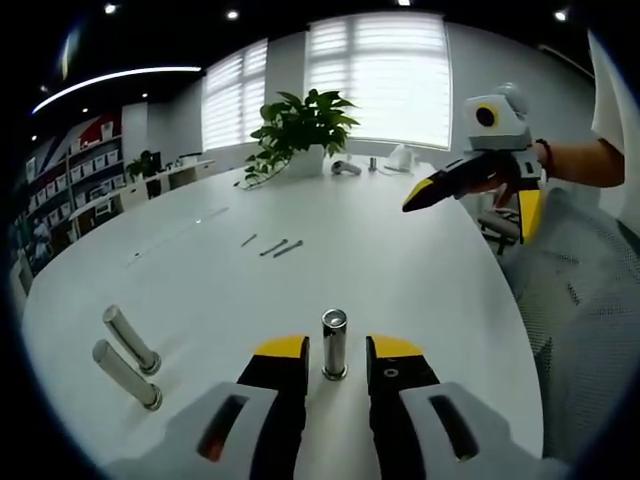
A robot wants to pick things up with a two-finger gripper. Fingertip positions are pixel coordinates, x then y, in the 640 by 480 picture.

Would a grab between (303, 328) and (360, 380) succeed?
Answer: Yes

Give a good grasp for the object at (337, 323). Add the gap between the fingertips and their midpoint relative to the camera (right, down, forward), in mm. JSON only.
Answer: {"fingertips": [[318, 369], [346, 331]], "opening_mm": 34, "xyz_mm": [-1, 66, 120]}

